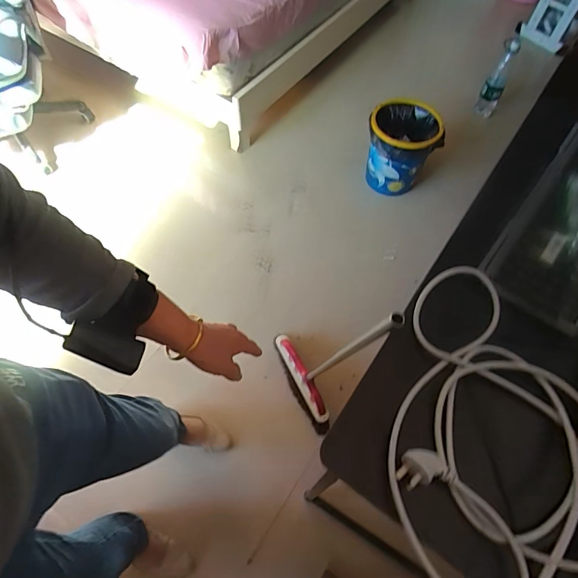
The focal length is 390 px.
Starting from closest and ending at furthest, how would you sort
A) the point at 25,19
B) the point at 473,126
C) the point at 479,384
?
the point at 479,384 → the point at 25,19 → the point at 473,126

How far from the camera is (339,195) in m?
1.612

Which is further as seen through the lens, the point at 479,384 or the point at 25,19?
the point at 25,19

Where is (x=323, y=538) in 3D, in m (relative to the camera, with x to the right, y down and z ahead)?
(0.092, 0.666, 1.036)

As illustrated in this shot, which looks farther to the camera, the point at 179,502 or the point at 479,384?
the point at 179,502

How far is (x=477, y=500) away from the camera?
1.356 feet

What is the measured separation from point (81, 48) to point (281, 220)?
1.517 meters

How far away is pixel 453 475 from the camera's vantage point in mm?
421

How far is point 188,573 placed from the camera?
995 mm

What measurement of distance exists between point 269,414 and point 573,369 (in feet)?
2.787

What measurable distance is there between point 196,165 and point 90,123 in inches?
21.09

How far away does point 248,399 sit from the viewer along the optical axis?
1201mm

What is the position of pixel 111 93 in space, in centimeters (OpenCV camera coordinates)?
(-98.6, -108.6, 215.5)

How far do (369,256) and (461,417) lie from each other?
0.983 metres

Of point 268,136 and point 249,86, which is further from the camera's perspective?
point 268,136

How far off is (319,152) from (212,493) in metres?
1.366

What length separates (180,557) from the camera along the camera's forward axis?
39.66 inches

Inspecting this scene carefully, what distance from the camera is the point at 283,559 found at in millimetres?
1026

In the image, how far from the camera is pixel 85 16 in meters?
1.716

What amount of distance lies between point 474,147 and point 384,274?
27.75 inches

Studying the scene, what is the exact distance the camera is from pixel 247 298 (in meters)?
1.470

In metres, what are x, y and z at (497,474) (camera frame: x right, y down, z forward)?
(0.263, 0.233, 0.488)

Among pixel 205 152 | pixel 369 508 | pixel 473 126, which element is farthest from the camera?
pixel 205 152
